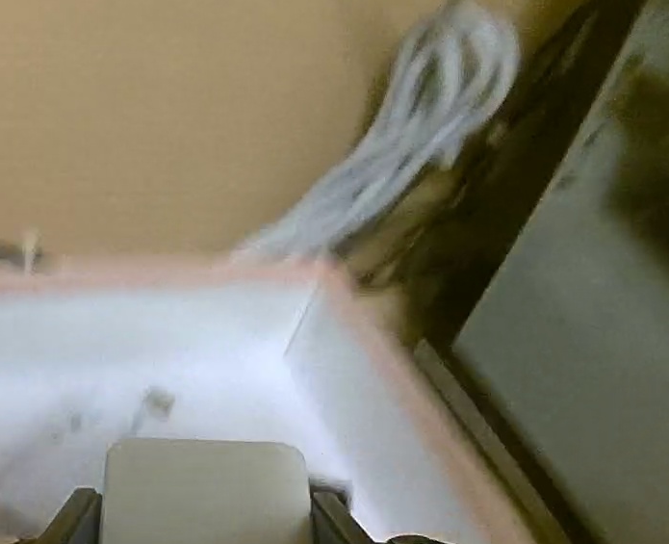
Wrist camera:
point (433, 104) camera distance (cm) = 33.1
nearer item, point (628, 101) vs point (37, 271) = point (37, 271)
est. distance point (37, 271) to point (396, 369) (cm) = 15.6
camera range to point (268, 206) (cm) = 38.7
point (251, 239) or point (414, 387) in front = point (414, 387)
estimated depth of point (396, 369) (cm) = 31.5
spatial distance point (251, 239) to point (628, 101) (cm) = 21.6
